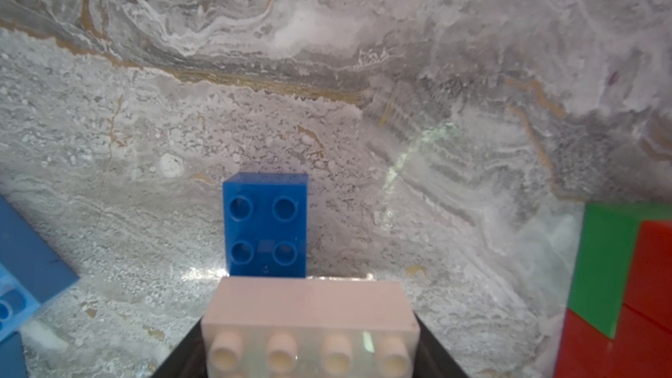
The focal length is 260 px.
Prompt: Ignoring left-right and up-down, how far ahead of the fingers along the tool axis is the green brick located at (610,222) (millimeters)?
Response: About 24 mm along the axis.

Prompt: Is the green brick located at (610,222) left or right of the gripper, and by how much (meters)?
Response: Close to 0.122 m right.

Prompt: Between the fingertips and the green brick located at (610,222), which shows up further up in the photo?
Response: In the photo, the green brick located at (610,222) appears further up.

